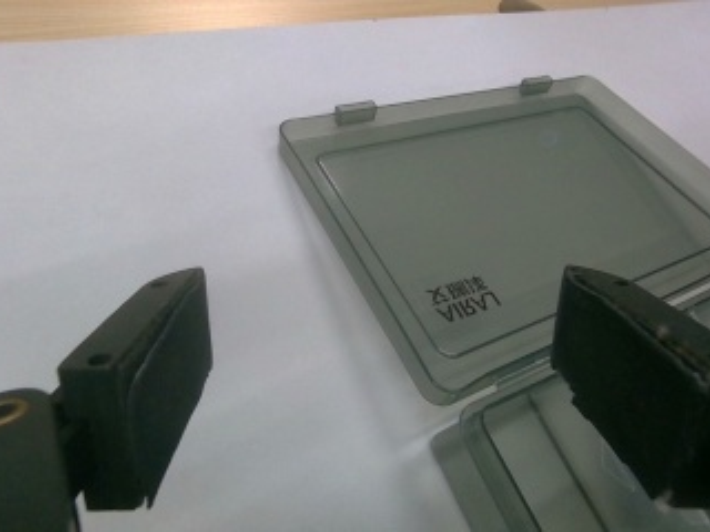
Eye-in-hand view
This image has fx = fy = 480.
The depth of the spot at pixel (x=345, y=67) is 25.0 centimetres.
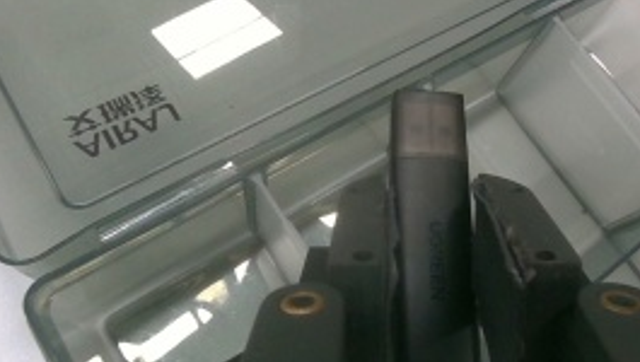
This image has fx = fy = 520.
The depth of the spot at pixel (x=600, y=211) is 16.2 centimetres.
